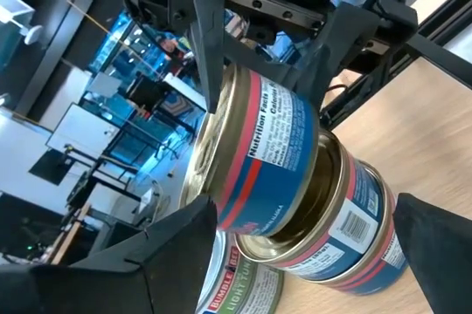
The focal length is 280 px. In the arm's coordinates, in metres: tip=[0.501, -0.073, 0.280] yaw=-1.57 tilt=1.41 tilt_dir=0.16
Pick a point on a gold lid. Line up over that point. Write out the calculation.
Gold lid: pixel (269, 249)
Going straight down, the gripper lands at: (429, 307)
Error right in the picture ≈ -0.042 m
Error up in the picture ≈ 0.016 m
Picture right, in the arm's axes = (cos(yaw), sin(yaw)) = (cos(-1.57), sin(-1.57)) = (0.001, -1.000)
Picture up, in the arm's axes = (-sin(yaw), cos(yaw)) = (1.000, 0.001)
Move = error right × picture right + error up × picture up = -0.042 × (0.001, -1.000) + 0.016 × (1.000, 0.001) = (0.016, 0.042) m
New position = tip + move = (0.501, -0.073) + (0.016, 0.042) = (0.517, -0.031) m
Distance to move = √(0.016² + 0.042²) = 0.045 m
Lined up to begin with (within 0.02 m)? 0.045 ≥ 0.02, so no
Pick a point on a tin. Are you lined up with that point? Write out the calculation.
Tin: pixel (252, 164)
Going straight down, the gripper lands at: (429, 307)
Error right in the picture ≈ -0.009 m
Error up in the picture ≈ 0.016 m
Picture right, in the arm's axes = (cos(yaw), sin(yaw)) = (cos(-1.57), sin(-1.57)) = (0.001, -1.000)
Picture up, in the arm's axes = (-sin(yaw), cos(yaw)) = (1.000, 0.001)
Move = error right × picture right + error up × picture up = -0.009 × (0.001, -1.000) + 0.016 × (1.000, 0.001) = (0.016, 0.009) m
New position = tip + move = (0.501, -0.073) + (0.016, 0.009) = (0.517, -0.064) m
Distance to move = √(0.016² + 0.009²) = 0.018 m
Lined up (within 0.02 m)? 0.018 < 0.02, so yes
